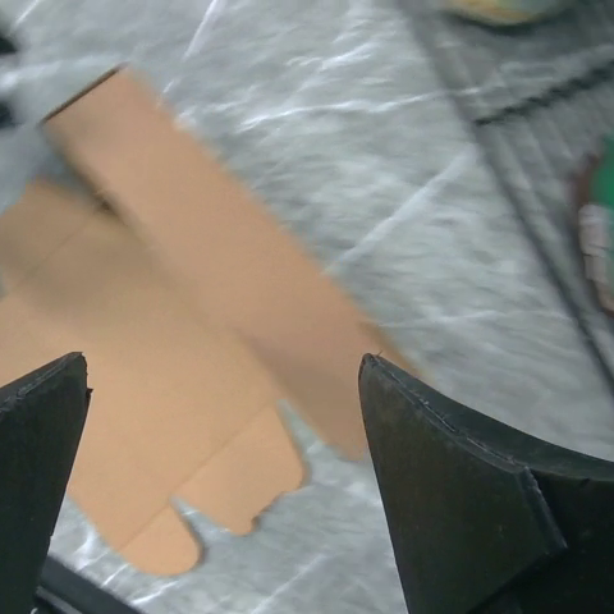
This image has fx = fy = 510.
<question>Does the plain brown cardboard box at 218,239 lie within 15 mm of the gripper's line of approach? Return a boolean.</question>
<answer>False</answer>
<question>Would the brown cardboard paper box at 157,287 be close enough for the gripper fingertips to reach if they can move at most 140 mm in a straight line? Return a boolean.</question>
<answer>False</answer>
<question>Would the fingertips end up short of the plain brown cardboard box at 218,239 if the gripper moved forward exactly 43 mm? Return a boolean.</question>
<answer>True</answer>
